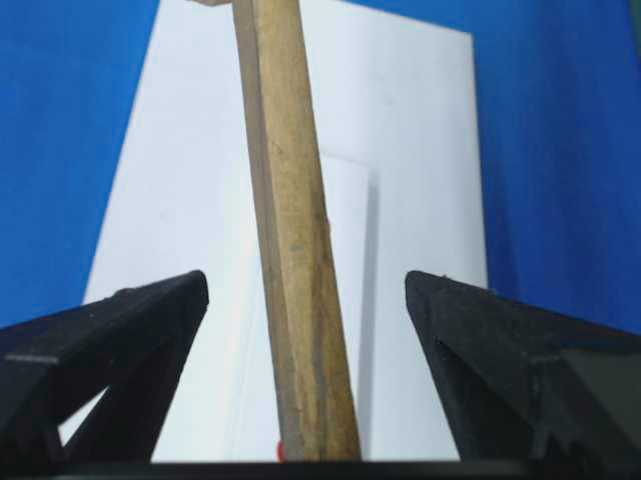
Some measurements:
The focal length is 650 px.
* **the spot at [613, 117] camera range:** 480 millimetres
* **deeper of the spot at [589, 105] and the spot at [186, 375]:** the spot at [589, 105]
* **excess range of the spot at [219, 405] relative to the spot at [478, 383]:** 191 millimetres
* **point-to-point distance the spot at [613, 117]–the spot at [385, 242]:** 225 millimetres
* **distance camera to the spot at [126, 233]:** 345 millimetres
* **the spot at [385, 242] observed depth:** 382 millimetres
* **line length the spot at [478, 383] to the spot at [589, 105]:** 413 millimetres
